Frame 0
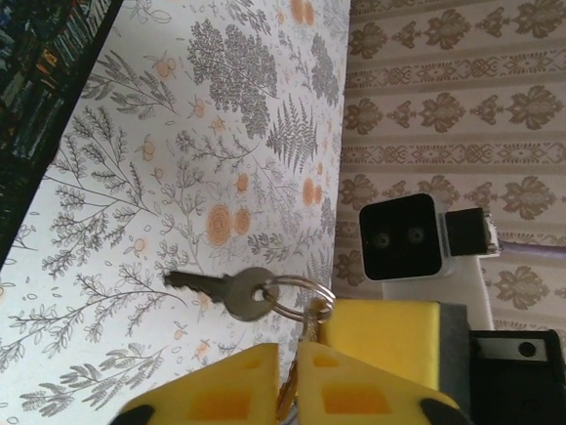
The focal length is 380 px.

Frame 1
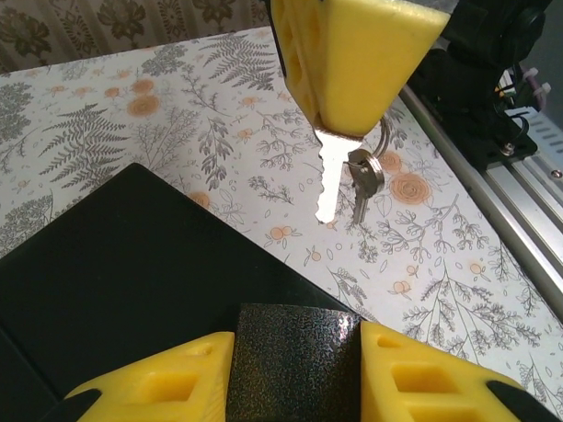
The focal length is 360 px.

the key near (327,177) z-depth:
10.2 centimeters
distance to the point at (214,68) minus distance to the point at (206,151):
8.8 centimeters
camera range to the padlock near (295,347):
8.5 centimeters
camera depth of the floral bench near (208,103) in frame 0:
33.1 centimeters
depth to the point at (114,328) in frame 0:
25.2 centimeters
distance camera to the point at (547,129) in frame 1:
39.2 centimeters
